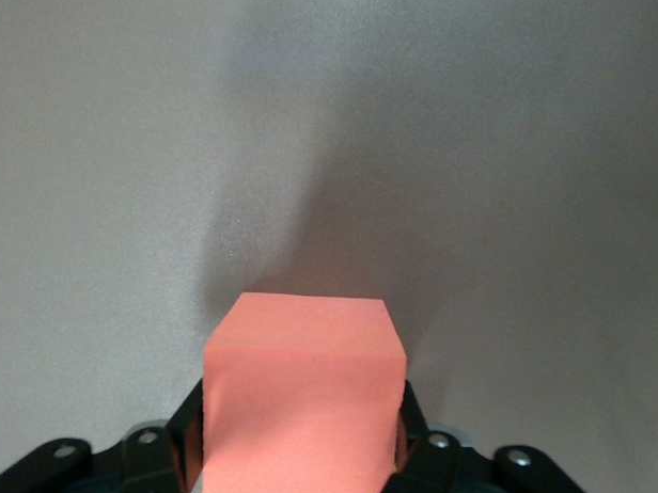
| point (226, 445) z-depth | 13 centimetres |
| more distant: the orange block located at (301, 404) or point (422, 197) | point (422, 197) |
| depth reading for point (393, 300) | 18 centimetres |
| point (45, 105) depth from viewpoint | 17 centimetres |
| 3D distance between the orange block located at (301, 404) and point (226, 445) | 3 centimetres |
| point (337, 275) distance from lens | 18 centimetres |
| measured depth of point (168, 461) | 10 centimetres |
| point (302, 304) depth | 17 centimetres |
